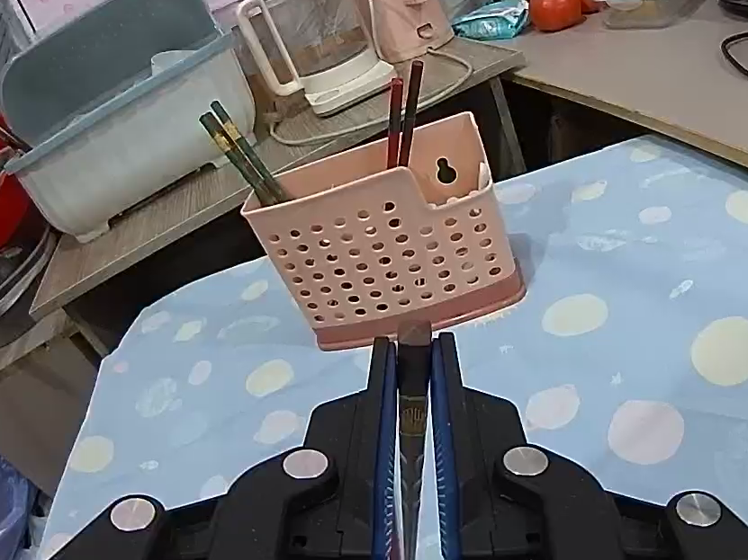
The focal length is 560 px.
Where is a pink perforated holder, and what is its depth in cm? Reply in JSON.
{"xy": [373, 248], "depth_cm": 41.2}
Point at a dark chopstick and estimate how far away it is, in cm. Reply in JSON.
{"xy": [408, 135], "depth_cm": 36.5}
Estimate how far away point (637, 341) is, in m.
0.355
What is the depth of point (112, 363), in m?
0.553
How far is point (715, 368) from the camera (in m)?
0.309
